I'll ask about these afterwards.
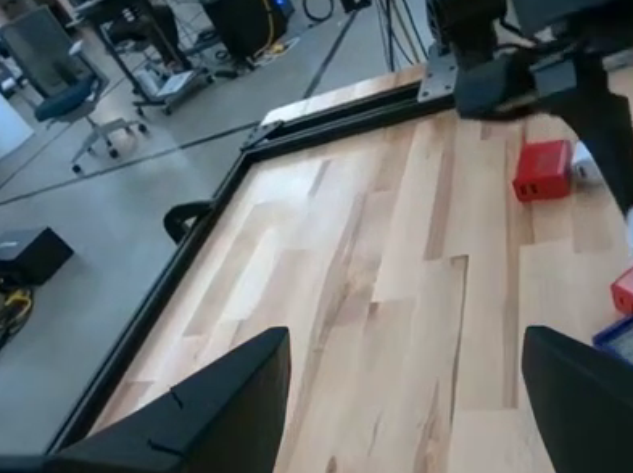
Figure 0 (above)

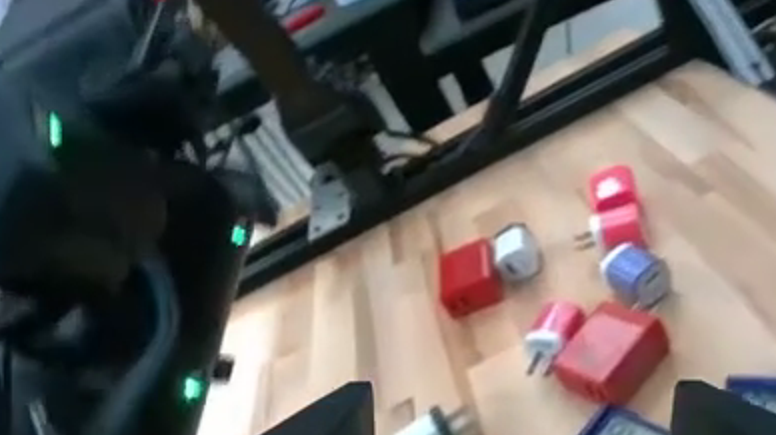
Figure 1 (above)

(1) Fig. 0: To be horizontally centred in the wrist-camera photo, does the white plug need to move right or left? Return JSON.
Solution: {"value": "left"}
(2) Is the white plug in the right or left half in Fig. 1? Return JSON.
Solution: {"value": "right"}
